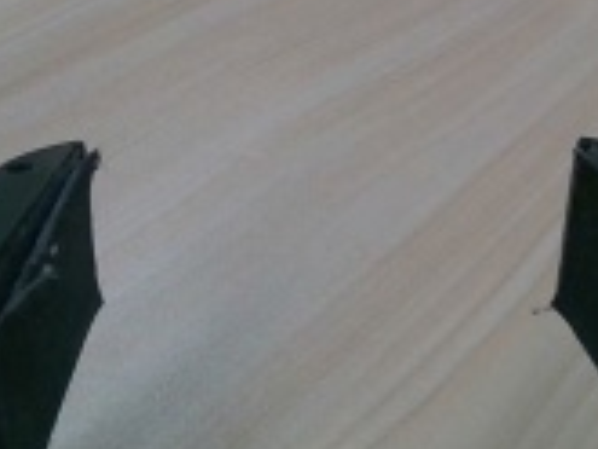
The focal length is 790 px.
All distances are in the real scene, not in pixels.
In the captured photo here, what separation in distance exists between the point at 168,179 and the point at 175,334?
0.037 m

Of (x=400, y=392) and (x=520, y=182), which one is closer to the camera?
(x=400, y=392)

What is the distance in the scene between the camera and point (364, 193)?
0.625 feet

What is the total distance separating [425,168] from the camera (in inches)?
7.87

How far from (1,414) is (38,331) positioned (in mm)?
11

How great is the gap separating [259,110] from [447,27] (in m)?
0.071

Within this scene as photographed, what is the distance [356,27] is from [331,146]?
4.5 cm

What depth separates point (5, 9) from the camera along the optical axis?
0.188m

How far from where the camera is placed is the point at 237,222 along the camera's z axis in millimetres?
177

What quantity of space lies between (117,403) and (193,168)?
0.057m

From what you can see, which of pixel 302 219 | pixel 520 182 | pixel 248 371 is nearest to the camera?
pixel 248 371

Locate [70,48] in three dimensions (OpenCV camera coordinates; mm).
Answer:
(-56, -43, 188)

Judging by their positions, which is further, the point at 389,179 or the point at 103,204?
the point at 389,179

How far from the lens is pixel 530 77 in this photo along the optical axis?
9.00 inches

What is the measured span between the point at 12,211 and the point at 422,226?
0.125m

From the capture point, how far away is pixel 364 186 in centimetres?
19.2

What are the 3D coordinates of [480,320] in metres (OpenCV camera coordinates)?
(0.040, 0.021, 0.182)

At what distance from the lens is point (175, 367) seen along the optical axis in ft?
0.514

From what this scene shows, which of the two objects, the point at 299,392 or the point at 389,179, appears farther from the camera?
the point at 389,179

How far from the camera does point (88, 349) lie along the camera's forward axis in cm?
15.3

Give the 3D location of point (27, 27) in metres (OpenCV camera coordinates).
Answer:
(-0.067, -0.049, 0.187)

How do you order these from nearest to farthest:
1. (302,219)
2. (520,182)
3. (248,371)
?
(248,371) → (302,219) → (520,182)

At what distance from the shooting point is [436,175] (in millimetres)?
200
